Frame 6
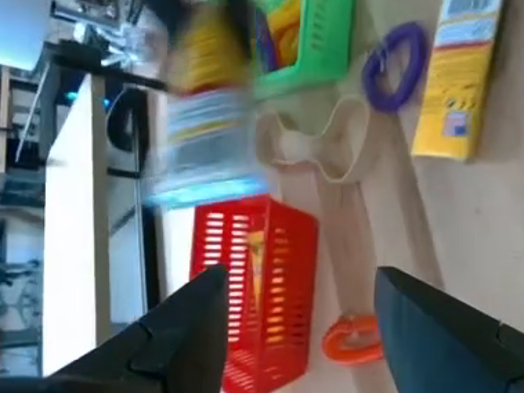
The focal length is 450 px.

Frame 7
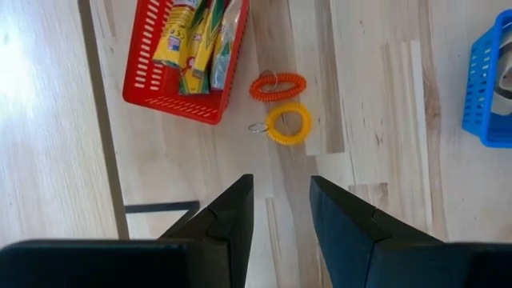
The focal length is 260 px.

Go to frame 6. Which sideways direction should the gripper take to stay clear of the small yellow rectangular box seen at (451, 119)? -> left
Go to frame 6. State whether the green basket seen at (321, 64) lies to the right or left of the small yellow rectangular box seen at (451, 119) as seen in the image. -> left
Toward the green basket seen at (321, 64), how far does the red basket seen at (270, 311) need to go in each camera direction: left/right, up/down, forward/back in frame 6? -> right: 3.6 cm, up: 17.4 cm, back: 0.4 cm
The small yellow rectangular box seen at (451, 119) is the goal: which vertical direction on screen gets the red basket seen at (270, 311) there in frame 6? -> up
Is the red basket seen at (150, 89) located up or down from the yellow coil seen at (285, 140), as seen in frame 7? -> up
